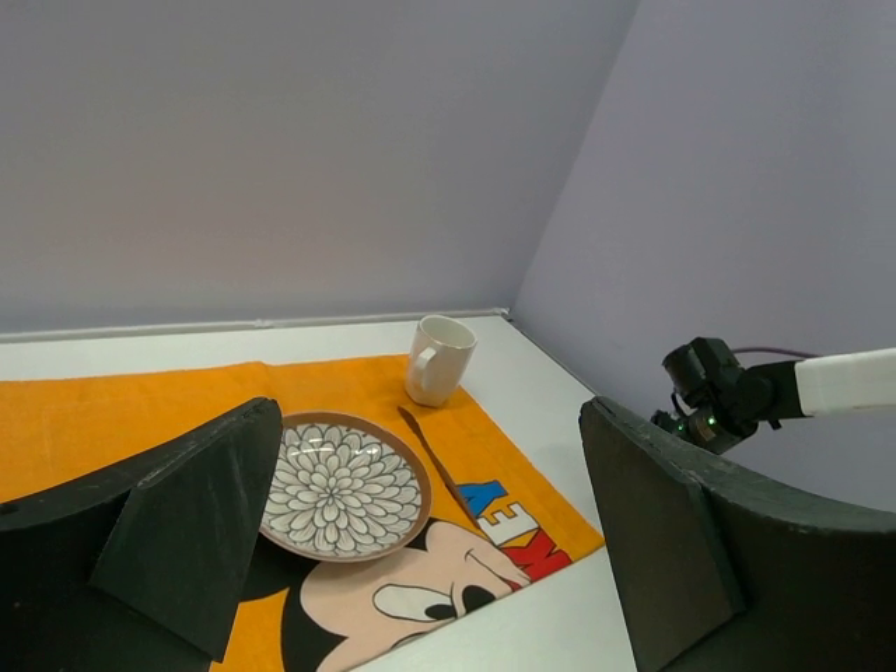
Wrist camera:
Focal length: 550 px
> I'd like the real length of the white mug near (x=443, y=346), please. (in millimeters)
Around 129 mm long.
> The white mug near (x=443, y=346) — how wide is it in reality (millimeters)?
Looks like 77 mm.
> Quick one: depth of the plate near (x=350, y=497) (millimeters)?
580 mm, roughly.
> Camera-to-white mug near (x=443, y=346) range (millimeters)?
About 715 mm from the camera.
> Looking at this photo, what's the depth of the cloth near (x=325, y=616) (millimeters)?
Its depth is about 466 mm.
